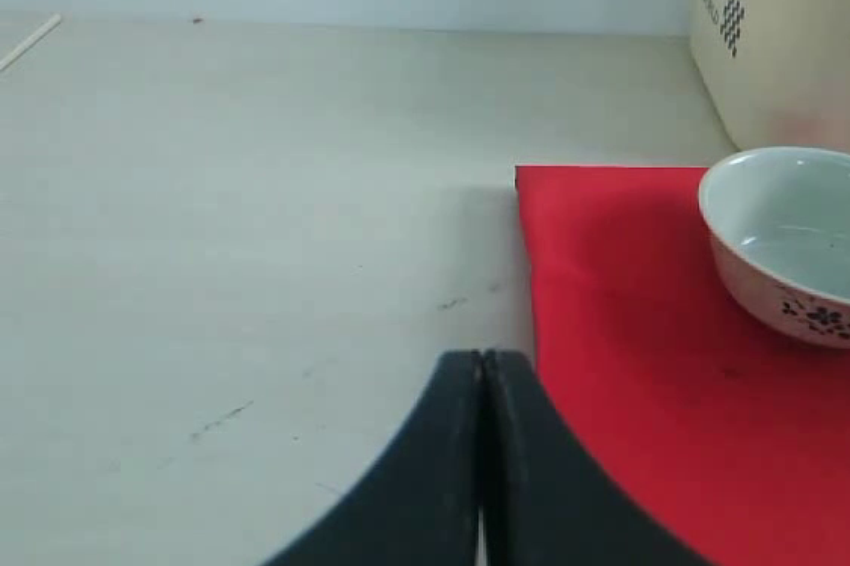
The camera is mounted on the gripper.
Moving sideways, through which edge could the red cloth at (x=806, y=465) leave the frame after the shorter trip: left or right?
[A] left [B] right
B
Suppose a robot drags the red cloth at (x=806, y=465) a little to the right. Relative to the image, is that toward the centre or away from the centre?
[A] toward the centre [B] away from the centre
B
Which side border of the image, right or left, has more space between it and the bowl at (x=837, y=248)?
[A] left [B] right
A
